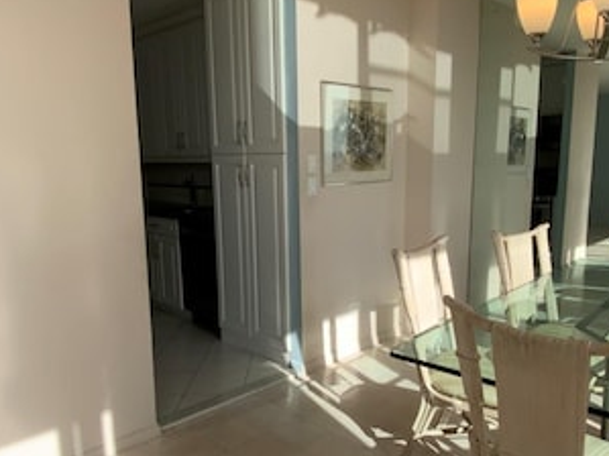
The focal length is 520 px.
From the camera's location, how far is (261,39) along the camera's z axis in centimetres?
309

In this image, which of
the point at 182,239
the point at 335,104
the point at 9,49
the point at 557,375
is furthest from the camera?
the point at 182,239

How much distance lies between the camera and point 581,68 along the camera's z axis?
4.02 metres

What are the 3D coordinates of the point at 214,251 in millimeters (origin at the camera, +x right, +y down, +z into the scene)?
(-662, 180, 3867)

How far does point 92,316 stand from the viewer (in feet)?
7.44

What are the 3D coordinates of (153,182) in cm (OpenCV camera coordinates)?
(-148, -44, 519)

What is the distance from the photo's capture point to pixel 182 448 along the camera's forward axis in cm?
242

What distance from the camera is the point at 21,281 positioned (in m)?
2.05

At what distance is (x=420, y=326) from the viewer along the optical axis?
7.27 ft

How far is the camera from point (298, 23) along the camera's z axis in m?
2.95

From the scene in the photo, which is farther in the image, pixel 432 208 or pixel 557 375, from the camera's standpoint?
pixel 432 208

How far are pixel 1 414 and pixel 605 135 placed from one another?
4.00m

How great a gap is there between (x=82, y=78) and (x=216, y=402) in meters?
1.77

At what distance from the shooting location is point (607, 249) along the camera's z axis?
380cm

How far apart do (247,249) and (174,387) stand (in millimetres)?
962

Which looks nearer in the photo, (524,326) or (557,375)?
(557,375)

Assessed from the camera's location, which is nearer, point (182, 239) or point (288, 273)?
point (288, 273)

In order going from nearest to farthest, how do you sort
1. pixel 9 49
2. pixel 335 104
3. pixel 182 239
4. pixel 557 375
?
1. pixel 557 375
2. pixel 9 49
3. pixel 335 104
4. pixel 182 239

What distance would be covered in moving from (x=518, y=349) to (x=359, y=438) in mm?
1537

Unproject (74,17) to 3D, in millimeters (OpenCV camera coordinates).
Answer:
(-914, -833, 2121)

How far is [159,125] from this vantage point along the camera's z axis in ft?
15.3

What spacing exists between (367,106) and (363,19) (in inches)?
21.0

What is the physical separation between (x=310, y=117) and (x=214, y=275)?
1510 millimetres
